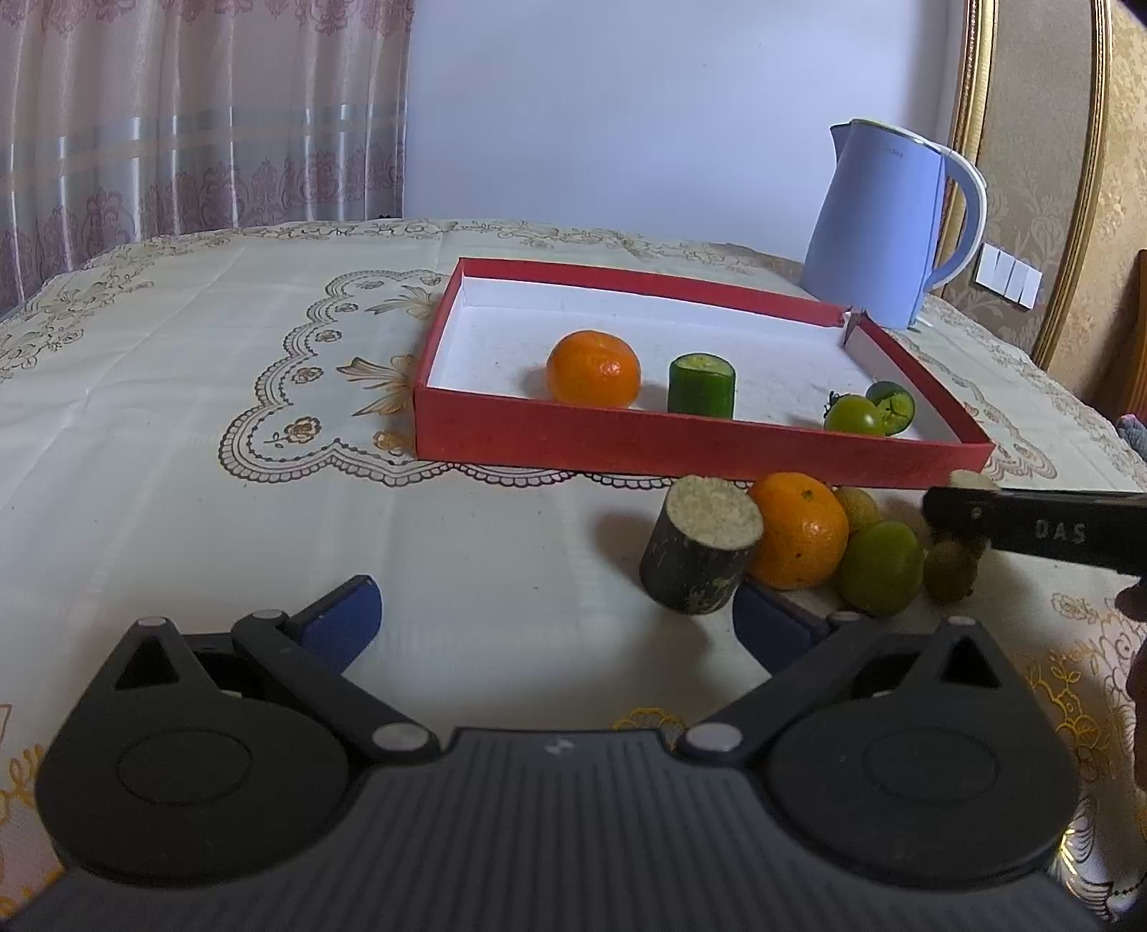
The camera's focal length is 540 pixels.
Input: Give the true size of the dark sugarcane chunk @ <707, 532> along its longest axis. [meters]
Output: 0.046
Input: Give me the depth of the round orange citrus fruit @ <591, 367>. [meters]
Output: 0.240
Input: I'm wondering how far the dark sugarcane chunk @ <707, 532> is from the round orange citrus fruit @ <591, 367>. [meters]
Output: 0.109
